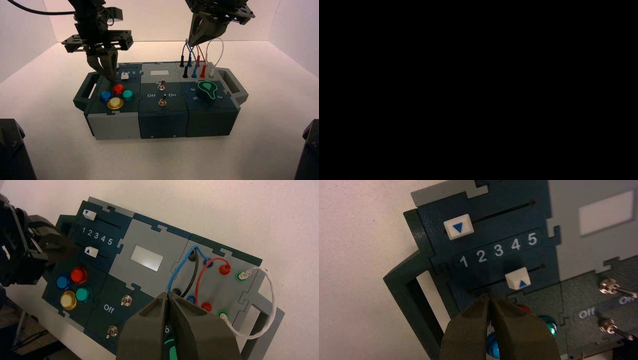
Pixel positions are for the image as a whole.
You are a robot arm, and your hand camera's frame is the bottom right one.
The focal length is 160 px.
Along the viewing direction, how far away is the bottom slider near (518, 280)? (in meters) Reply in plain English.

The distance between the lens and the bottom slider near (518, 280) is 0.130 m.

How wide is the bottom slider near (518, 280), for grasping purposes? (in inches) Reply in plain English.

Edge to edge, the bottom slider near (518, 280) spans 0.7 in.

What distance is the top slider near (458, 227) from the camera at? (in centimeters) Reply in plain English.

The top slider near (458, 227) appears at a camera distance of 10.8 cm.

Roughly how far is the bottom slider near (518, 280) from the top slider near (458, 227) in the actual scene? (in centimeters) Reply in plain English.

The straight-line distance between the bottom slider near (518, 280) and the top slider near (458, 227) is 6.2 cm.

